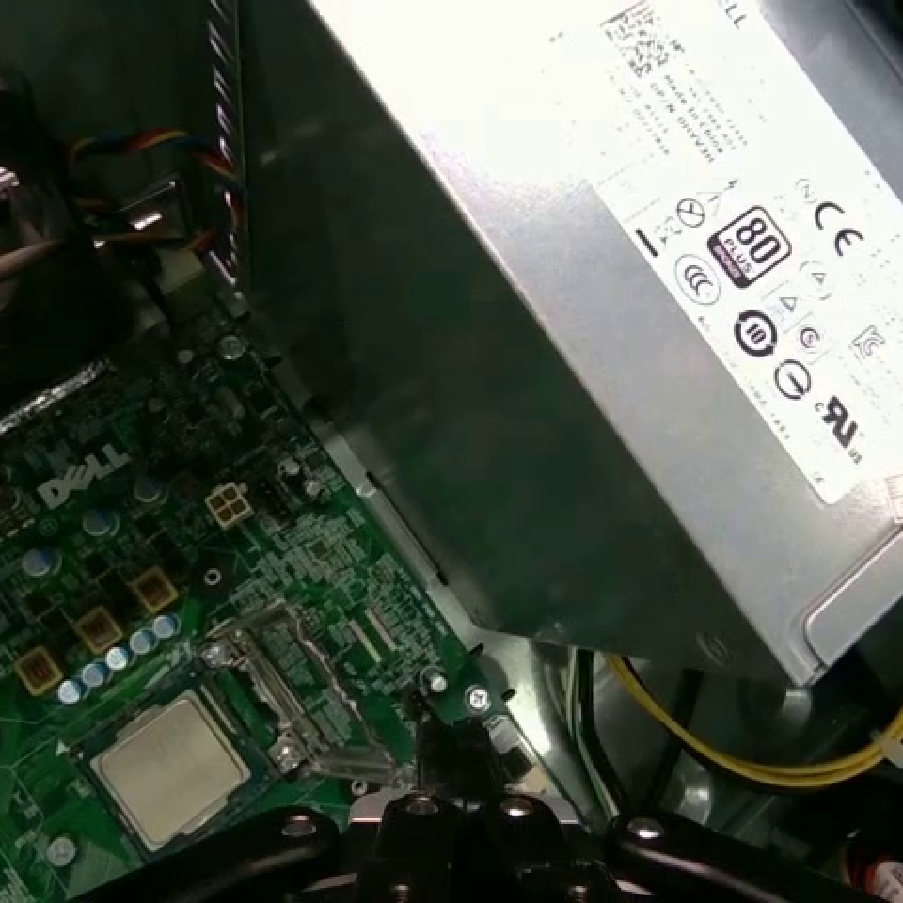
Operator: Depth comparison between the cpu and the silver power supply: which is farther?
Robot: cpu
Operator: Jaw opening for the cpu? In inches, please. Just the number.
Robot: 1.3
